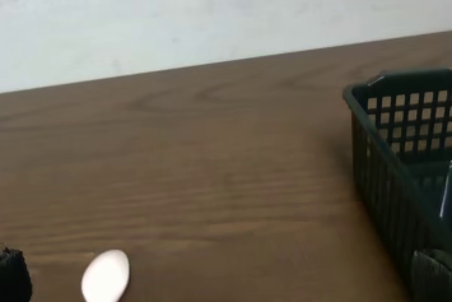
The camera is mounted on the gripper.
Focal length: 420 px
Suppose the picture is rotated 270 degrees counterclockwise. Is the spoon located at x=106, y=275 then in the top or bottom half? Top.
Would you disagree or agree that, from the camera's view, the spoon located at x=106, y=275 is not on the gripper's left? Disagree.
